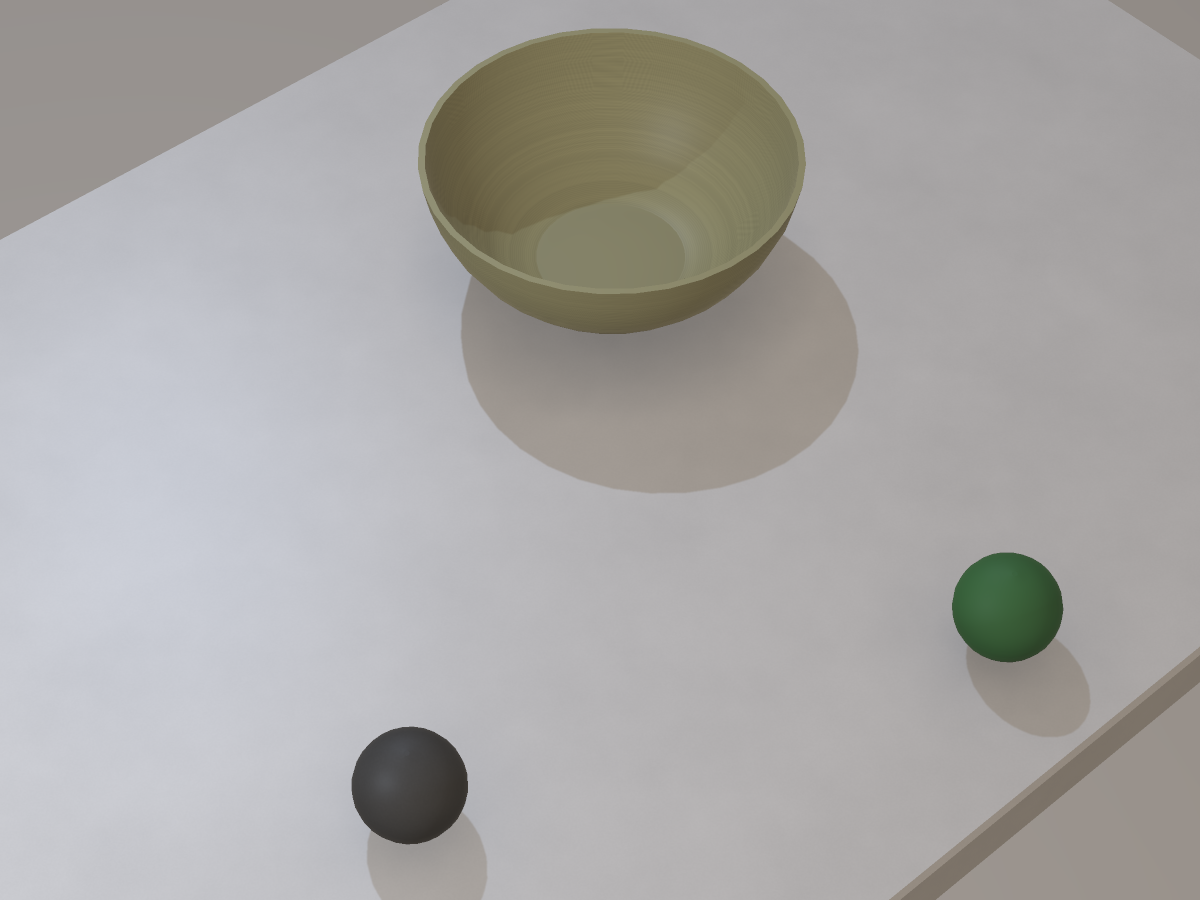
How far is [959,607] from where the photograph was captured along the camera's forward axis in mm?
936

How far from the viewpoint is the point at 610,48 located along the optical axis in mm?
1102

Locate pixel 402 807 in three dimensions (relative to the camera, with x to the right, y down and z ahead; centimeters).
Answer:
(-7.1, 12.8, 87.0)

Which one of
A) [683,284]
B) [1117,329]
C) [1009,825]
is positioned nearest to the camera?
[1009,825]

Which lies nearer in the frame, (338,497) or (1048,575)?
(1048,575)

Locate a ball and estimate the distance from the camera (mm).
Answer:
(409, 785), 869 mm

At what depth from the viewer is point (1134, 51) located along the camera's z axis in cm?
119.1

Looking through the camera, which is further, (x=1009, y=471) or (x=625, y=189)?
(x=625, y=189)

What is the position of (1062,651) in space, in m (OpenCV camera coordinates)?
(0.183, 0.080, 0.957)

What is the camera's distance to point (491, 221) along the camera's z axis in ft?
3.58

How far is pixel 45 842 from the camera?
0.90 metres

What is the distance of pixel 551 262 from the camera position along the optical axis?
3.573 ft

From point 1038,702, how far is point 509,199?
1.116 ft

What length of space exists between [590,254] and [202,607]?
24.9 cm

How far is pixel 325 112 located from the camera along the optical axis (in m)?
1.16

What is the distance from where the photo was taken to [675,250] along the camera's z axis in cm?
109.4

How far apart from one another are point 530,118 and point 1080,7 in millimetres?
300

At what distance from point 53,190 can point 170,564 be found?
1.26 meters
